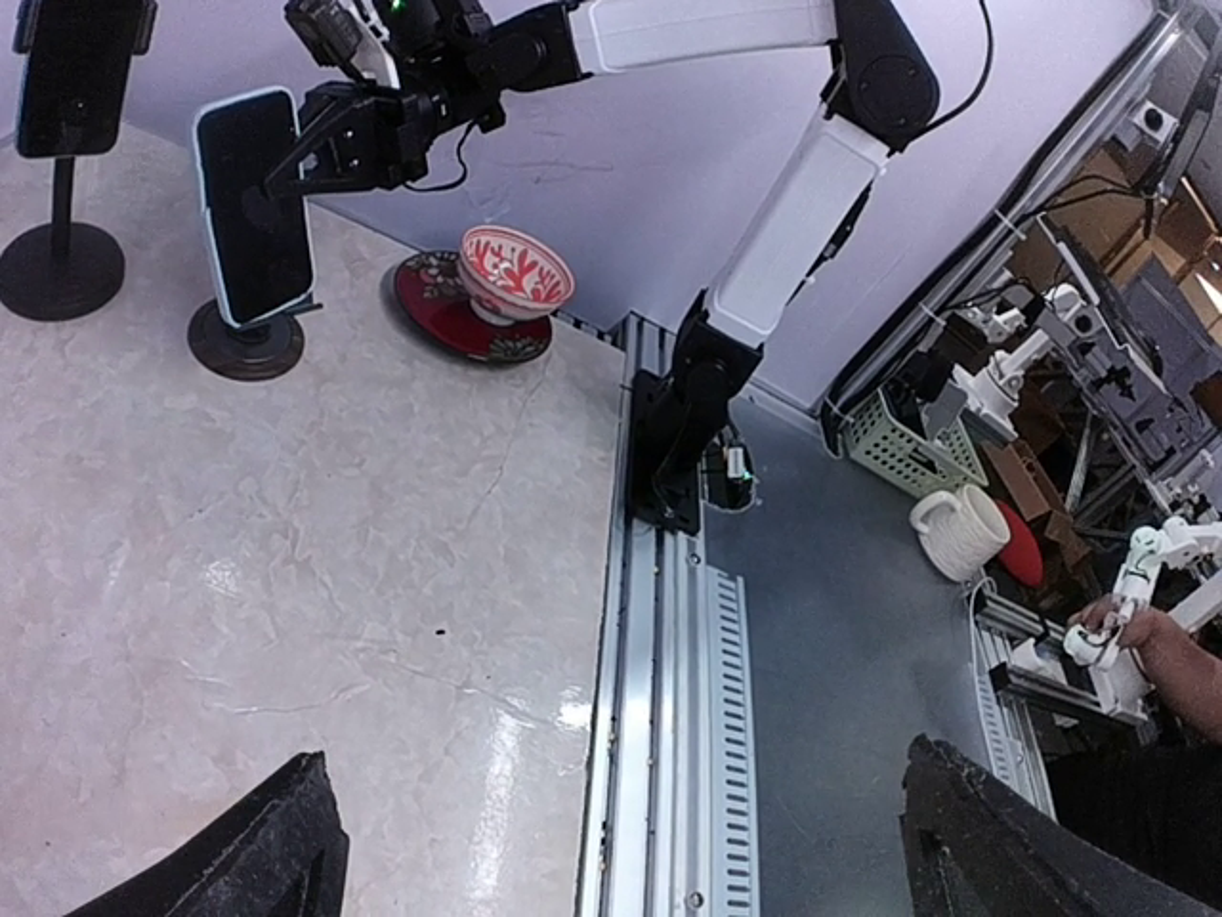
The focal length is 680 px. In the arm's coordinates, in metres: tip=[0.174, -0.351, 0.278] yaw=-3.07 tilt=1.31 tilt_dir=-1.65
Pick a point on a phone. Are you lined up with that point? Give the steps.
Phone: pixel (260, 247)
Spot straight below the gripper: below the picture
Gap right in the picture: about -0.169 m
Gap up in the picture: about 0.333 m
Picture right, in the arm's axes = (cos(yaw), sin(yaw)) = (cos(-3.07), sin(-3.07)) = (-0.997, -0.072)
Picture up, in the arm's axes = (-sin(yaw), cos(yaw)) = (0.072, -0.997)
Move = gap right * picture right + gap up * picture up = -0.169 * (-0.997, -0.072) + 0.333 * (0.072, -0.997) = (0.192, -0.320) m
New position = tip + move = (0.174, -0.351) + (0.192, -0.320) = (0.366, -0.671) m
Length of the move = sqrt(0.192^2 + (-0.320)^2) = 0.373 m
Lined up (within 0.02 m)? 0.373 >= 0.02, so no
